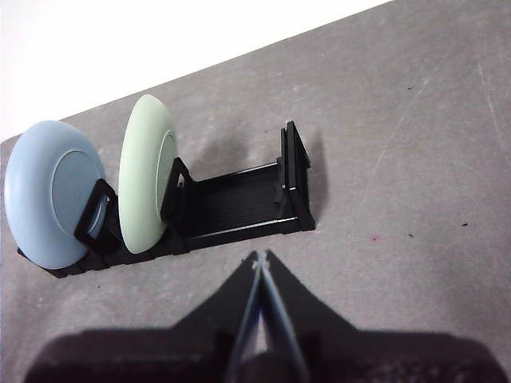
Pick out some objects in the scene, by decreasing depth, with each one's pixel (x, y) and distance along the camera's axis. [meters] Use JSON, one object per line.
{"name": "blue plate", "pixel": [53, 169], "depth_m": 0.446}
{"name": "green plate", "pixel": [149, 149], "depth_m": 0.381}

